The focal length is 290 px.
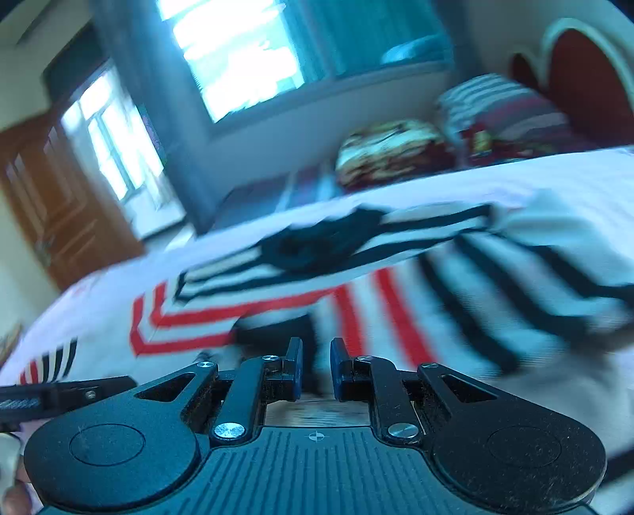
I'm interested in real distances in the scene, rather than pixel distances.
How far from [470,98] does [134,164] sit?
3.832 m

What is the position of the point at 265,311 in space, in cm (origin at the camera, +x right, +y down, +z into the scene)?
(-4.5, 3.2, 25.1)

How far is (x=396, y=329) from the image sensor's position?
18.4 cm

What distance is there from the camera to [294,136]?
162.0 centimetres

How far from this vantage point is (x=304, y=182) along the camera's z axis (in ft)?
4.861

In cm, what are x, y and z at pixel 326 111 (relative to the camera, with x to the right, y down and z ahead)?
(5.5, -94.3, 152.9)

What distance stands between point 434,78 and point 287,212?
1.581m

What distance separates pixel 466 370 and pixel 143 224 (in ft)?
13.401

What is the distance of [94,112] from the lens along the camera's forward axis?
2.665 meters

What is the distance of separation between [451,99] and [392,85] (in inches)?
14.68

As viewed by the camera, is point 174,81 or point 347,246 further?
point 174,81

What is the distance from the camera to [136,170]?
126.73 inches

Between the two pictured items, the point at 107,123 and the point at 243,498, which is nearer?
the point at 243,498

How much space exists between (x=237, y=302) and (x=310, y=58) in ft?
5.871

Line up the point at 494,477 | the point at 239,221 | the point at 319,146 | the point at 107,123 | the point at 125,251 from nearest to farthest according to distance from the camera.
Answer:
1. the point at 494,477
2. the point at 239,221
3. the point at 319,146
4. the point at 125,251
5. the point at 107,123

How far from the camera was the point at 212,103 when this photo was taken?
1.621m

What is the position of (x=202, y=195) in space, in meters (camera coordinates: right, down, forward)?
(-0.735, -0.499, 1.740)

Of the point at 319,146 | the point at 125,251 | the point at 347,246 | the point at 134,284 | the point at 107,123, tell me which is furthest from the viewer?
the point at 107,123

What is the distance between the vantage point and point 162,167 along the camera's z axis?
1.591m

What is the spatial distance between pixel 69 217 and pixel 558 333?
2493mm

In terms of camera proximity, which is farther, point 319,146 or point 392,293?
point 319,146

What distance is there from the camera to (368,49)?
146.8 cm

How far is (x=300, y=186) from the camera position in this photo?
1440 millimetres
